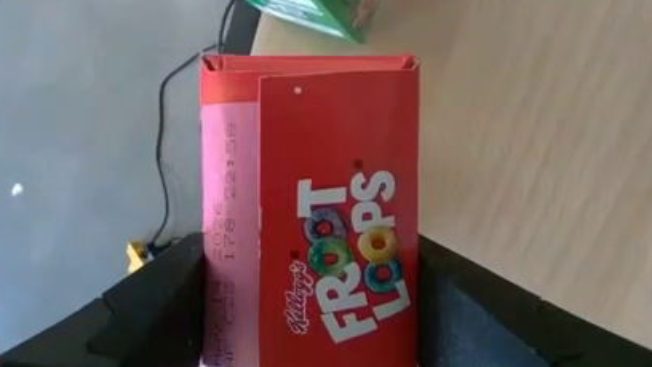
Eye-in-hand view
I want to know how far point 144,294 is from the camera. (Unit: mm)

72

Looking at this photo, what's the depth of the red cereal box near 309,244 (mm)?

87

For this image, determine the depth of point 56,42. (Unit: mm)

1377

distance from camera to point 222,157 (mm)?

87

distance camera point 408,169
(Unit: mm)

89

